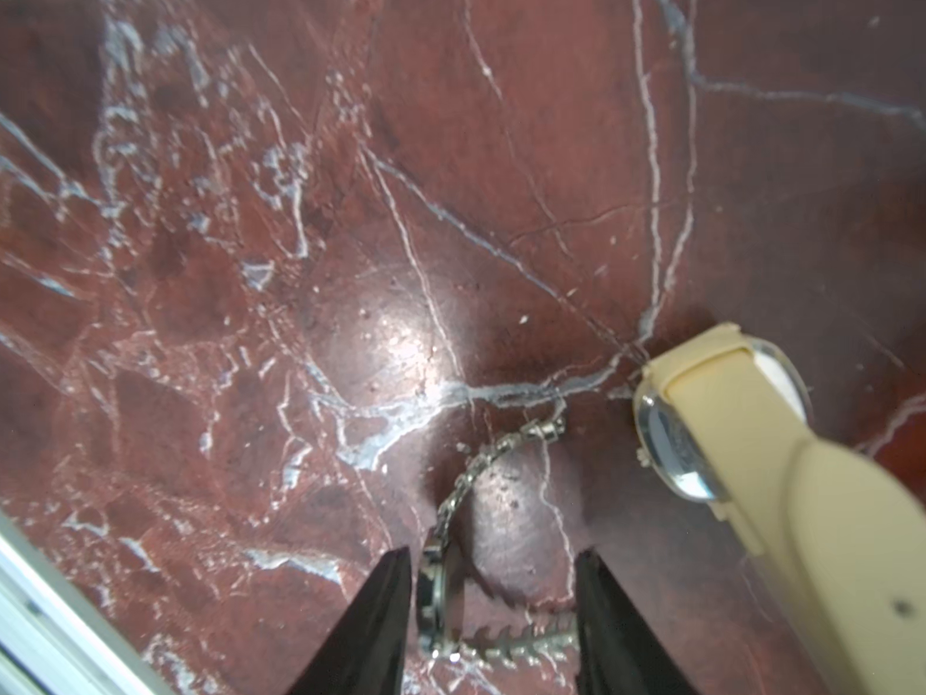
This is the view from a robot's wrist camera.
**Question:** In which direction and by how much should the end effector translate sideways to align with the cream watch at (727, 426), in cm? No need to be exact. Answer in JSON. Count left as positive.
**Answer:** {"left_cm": -4}

